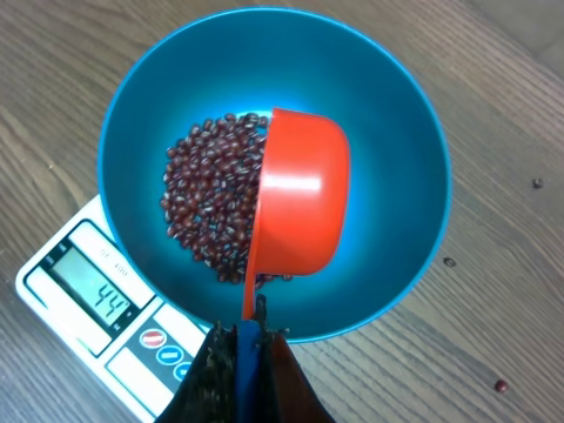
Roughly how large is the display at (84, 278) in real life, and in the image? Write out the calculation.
True size ≈ 5.2 cm
Opposite edges: (62, 256), (120, 315)
Size in the image = √((120 - 62)² + (315 - 256)²) = 83 px
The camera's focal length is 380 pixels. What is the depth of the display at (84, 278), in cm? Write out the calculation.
Distance from the camera = focal length × true size / size in the image = 380 × 5.2 / 83 = 23.8 cm
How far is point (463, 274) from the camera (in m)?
0.287
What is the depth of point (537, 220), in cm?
30.7
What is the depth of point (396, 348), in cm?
26.6
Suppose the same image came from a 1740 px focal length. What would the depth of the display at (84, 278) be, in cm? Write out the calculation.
Distance from the camera = focal length × true size / size in the image = 1740 × 5.2 / 83 = 109.0 cm
